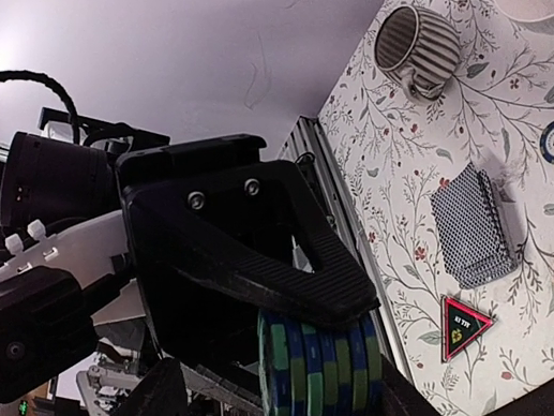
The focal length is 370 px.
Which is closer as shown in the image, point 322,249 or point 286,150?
point 322,249

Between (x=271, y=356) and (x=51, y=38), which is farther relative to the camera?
(x=51, y=38)

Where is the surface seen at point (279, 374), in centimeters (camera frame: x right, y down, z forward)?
(0.1, 3.9, 7.9)

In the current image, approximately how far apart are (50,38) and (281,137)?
53.5cm

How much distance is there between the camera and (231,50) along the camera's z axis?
2.112 feet

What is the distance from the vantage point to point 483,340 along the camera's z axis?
0.277 m

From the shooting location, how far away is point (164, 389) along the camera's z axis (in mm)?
81

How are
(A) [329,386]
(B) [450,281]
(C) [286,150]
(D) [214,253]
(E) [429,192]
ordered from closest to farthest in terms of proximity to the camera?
(A) [329,386] → (D) [214,253] → (B) [450,281] → (E) [429,192] → (C) [286,150]

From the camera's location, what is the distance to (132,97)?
680 mm

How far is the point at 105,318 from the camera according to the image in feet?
0.446

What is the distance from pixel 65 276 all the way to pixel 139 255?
28mm

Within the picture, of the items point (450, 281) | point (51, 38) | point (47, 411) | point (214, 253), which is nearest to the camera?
point (214, 253)

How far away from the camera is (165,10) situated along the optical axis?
0.566 m

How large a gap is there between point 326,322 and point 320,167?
1.825ft

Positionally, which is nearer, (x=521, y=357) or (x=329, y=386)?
(x=329, y=386)

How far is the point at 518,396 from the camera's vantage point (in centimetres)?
22.7

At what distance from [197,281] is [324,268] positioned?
0.038 meters

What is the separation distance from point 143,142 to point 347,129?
39.8 centimetres

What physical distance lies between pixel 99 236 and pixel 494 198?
0.299 metres

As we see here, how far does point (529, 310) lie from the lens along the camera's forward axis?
0.243 meters

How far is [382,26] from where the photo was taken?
397 millimetres

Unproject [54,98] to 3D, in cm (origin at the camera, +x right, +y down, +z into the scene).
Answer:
(-46.2, -22.3, 63.7)

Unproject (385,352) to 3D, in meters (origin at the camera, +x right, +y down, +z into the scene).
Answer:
(0.125, 0.167, 0.389)
